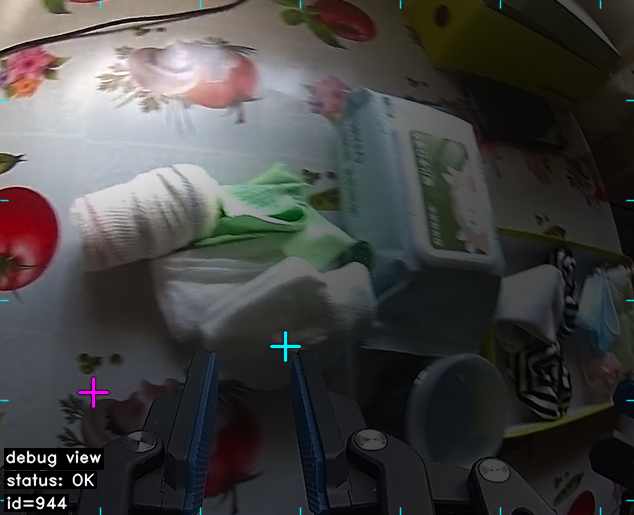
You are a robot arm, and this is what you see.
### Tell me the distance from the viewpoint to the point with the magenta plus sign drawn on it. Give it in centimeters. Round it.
19 cm

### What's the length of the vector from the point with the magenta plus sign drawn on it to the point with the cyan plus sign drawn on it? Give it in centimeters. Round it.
11 cm

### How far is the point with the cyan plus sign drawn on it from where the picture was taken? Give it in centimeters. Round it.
20 cm

